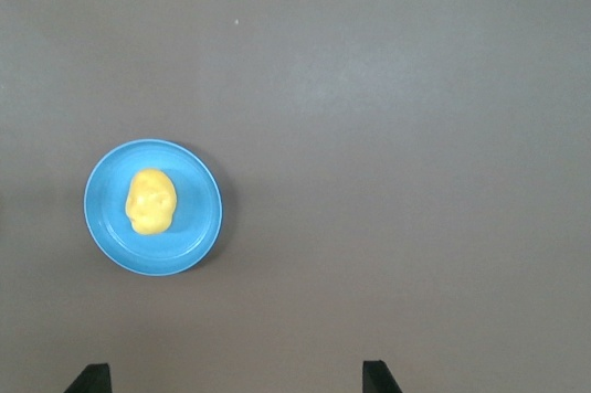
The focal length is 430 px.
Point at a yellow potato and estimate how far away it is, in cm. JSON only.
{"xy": [150, 203], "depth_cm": 57.0}
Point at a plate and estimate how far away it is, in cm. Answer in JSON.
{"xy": [168, 253], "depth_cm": 62.8}
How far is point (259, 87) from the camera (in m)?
0.59
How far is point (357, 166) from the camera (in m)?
0.61
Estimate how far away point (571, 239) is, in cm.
61.7
